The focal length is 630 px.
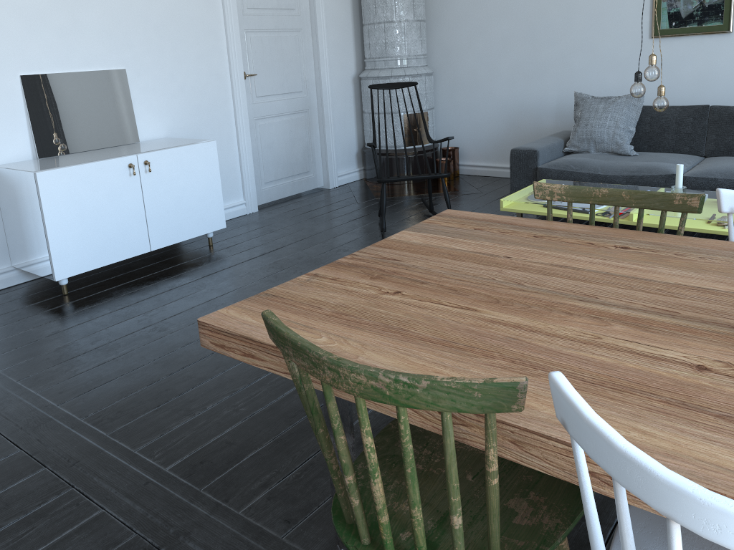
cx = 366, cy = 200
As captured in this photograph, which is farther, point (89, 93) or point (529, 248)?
point (89, 93)

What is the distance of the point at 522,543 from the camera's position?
102 cm

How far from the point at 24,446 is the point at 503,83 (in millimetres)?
4839

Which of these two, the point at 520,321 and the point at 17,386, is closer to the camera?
the point at 520,321

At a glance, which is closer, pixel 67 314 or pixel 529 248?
pixel 529 248

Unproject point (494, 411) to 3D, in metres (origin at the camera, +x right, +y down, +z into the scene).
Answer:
(0.16, 0.27, 0.81)

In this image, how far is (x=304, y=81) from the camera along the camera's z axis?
5.75 m

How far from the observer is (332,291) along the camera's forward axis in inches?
56.2

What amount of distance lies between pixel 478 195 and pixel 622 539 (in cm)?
473

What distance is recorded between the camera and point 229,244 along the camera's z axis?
440 centimetres

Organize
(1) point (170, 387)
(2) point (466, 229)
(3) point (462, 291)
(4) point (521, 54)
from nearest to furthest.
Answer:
(3) point (462, 291) → (2) point (466, 229) → (1) point (170, 387) → (4) point (521, 54)

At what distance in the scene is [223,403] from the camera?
235 centimetres

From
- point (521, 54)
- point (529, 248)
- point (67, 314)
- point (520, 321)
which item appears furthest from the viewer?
point (521, 54)

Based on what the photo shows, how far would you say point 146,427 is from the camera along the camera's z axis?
7.30ft

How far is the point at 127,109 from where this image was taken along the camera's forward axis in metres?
4.30

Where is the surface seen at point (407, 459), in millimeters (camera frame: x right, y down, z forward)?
(57, 366, 889)

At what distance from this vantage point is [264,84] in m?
5.36

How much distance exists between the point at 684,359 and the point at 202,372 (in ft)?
6.64

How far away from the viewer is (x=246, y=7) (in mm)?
5150

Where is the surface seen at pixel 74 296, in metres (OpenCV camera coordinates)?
(-1.65, 0.55, 3.57)

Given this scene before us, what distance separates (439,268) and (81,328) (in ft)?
7.52

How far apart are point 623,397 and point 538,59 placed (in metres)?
5.06

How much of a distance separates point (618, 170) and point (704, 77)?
1.28m
